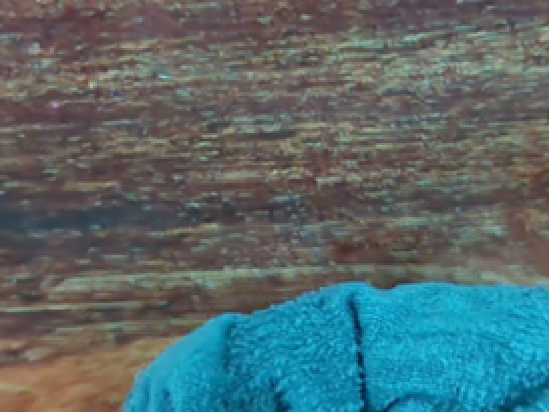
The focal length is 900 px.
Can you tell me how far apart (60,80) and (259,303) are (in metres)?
0.11

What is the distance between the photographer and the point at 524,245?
0.32 m

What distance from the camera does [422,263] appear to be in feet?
1.05

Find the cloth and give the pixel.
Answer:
[380, 381]

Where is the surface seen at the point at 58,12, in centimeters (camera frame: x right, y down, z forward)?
(-7.6, -6.9, 33.3)

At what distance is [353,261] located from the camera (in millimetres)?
323

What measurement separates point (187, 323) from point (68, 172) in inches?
2.71

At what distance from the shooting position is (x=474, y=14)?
32.5cm

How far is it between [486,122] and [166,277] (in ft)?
0.42

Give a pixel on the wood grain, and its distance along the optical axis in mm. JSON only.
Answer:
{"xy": [313, 92], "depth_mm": 327}

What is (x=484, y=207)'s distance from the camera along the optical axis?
0.32 m

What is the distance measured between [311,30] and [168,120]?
61 millimetres

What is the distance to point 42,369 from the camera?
0.33 metres

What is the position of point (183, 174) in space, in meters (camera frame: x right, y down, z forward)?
(-0.032, -0.011, 0.328)

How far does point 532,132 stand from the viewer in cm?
32.2

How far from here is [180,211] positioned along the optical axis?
327 mm
